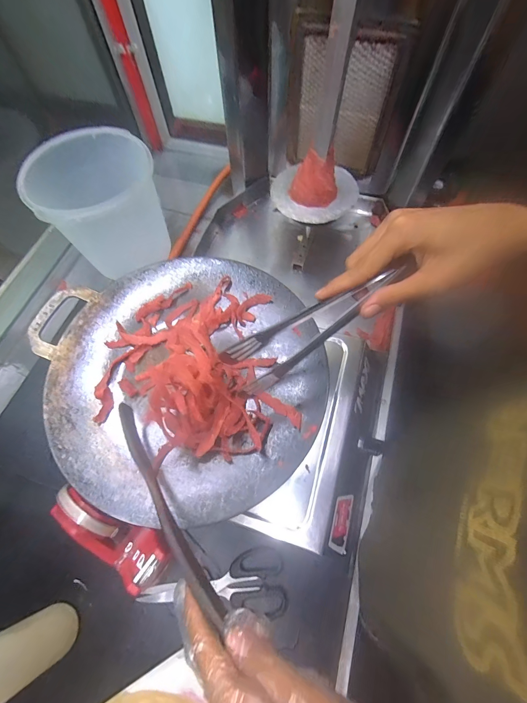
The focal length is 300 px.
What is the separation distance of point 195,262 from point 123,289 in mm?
108

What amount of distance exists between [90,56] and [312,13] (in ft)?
1.883

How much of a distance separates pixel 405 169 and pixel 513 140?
0.543 feet

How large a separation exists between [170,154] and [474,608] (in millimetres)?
1046

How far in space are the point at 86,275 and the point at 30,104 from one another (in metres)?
0.598

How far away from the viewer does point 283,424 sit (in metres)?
0.354

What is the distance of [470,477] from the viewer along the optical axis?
0.823 ft

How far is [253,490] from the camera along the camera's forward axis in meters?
0.326

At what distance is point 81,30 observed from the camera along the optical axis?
2.119 feet

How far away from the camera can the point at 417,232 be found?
0.244 metres

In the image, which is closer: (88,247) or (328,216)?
(328,216)

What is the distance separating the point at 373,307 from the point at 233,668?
287 millimetres

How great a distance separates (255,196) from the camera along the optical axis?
0.675 meters

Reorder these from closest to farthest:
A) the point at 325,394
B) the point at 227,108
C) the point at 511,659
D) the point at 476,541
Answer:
the point at 511,659
the point at 476,541
the point at 325,394
the point at 227,108

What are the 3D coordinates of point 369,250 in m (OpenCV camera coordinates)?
(0.098, -0.094, 0.280)

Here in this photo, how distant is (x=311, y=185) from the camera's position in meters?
0.461

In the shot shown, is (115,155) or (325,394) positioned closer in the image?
(325,394)

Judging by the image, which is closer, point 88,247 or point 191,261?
point 191,261

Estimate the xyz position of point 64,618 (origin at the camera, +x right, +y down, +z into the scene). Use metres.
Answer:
(-0.254, 0.340, 0.385)

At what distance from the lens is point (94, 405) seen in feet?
1.216

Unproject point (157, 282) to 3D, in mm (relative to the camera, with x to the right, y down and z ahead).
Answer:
(-152, -99, 433)

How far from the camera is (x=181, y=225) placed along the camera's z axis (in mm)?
698

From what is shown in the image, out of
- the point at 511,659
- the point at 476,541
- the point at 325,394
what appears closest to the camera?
the point at 511,659
